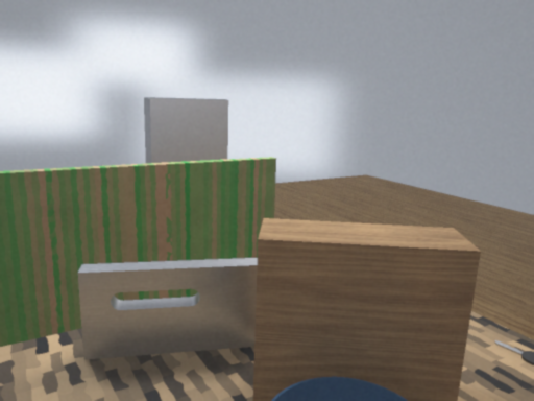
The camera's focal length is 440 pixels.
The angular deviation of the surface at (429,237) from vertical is 90°.
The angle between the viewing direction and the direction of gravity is 76°.
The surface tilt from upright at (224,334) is 0°.
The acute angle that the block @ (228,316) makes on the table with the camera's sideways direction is 11°.
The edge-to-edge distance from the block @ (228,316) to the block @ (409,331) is 3.0cm.
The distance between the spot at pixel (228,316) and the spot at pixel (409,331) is 17.9cm.
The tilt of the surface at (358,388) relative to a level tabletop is 78°.
